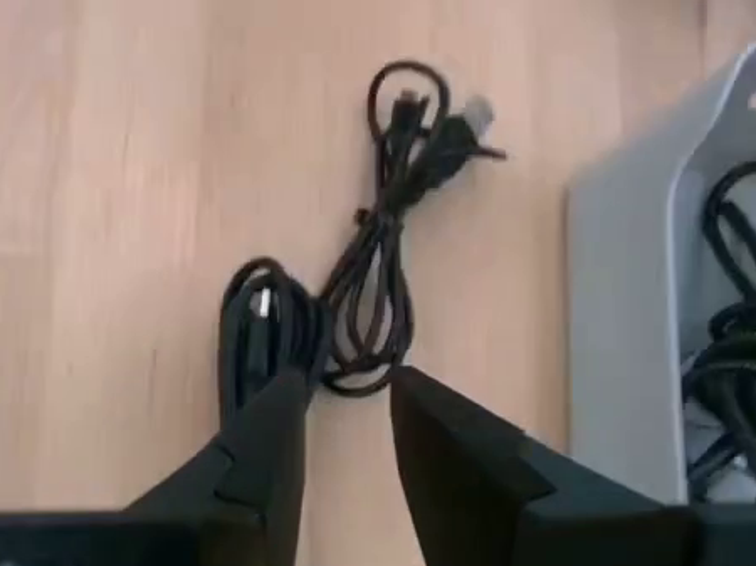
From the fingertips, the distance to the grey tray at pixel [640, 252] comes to 133 millimetres.
